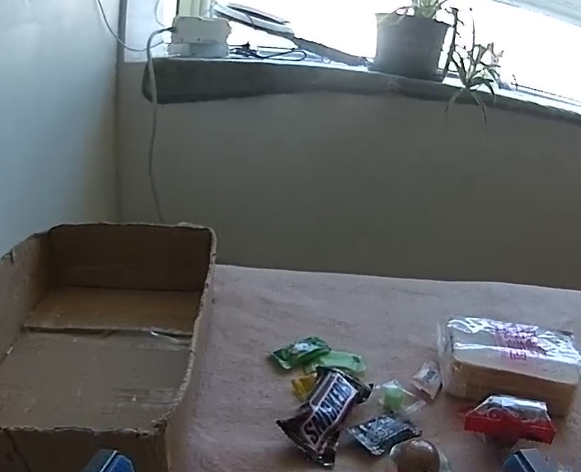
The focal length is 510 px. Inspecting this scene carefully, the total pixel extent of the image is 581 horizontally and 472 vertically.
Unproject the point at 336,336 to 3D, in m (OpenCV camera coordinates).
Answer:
(0.037, 0.081, 0.405)

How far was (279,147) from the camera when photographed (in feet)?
2.863

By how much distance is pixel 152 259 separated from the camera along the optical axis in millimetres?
443

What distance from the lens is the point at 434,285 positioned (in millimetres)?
510

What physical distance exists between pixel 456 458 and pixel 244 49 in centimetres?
128.7

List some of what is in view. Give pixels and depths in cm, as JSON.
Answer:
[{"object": "open cardboard box", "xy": [65, 362], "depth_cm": 33.7}]

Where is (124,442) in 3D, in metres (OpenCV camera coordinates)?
(-0.074, 0.088, 0.201)

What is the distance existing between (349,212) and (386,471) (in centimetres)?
66.8

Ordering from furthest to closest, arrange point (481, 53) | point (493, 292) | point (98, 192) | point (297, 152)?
1. point (297, 152)
2. point (98, 192)
3. point (481, 53)
4. point (493, 292)

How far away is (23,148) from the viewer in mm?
535

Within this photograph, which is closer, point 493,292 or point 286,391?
point 286,391

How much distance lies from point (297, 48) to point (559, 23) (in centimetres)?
98.4

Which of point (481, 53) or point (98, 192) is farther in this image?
point (98, 192)

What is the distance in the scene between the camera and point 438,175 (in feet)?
2.915

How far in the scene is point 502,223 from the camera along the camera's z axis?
0.921m

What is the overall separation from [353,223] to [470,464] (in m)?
0.661

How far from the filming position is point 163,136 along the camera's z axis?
867 millimetres

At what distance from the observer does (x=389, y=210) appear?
909mm
